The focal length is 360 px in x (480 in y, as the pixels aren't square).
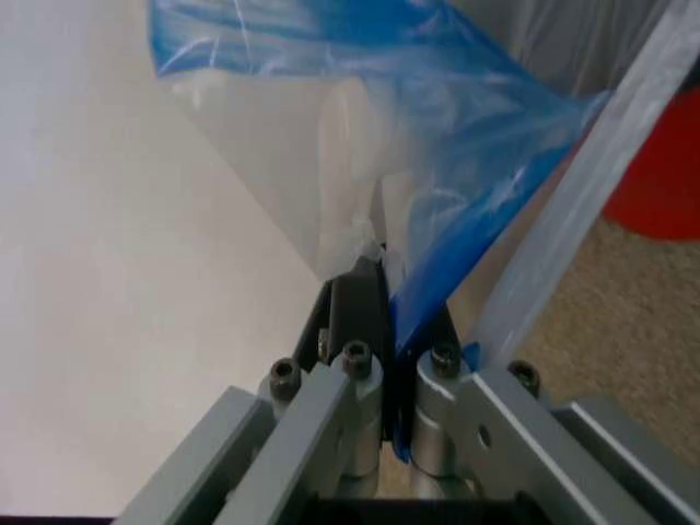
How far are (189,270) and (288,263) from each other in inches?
4.82

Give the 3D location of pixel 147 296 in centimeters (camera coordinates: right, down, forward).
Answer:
(-24.2, 2.8, 42.9)

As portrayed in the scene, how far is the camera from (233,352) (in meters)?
0.503

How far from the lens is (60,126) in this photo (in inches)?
13.30

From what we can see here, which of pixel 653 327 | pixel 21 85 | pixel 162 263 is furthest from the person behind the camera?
pixel 162 263

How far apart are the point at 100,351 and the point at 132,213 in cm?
14.4

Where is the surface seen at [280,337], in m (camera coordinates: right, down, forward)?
(-0.098, 0.079, 0.523)

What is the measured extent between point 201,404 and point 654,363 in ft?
1.673

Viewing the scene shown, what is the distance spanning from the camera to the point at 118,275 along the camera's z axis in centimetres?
40.7

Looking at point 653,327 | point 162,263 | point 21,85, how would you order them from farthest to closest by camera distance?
point 162,263 > point 21,85 > point 653,327

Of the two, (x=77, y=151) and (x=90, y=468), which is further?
(x=90, y=468)

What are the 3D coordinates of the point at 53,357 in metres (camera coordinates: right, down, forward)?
(-0.344, 0.080, 0.414)

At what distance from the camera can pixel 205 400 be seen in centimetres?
51.5

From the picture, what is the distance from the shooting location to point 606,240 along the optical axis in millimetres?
277

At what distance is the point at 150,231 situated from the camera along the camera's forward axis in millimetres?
402

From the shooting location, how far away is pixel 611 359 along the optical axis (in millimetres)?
254

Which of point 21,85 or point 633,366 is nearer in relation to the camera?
point 633,366

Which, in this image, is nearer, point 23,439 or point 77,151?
point 77,151

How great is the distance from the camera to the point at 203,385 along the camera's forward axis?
0.505 m

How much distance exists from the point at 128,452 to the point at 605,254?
0.593m

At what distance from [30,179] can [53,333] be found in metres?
0.137

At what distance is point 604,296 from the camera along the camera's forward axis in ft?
0.878

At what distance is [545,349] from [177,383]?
448 mm
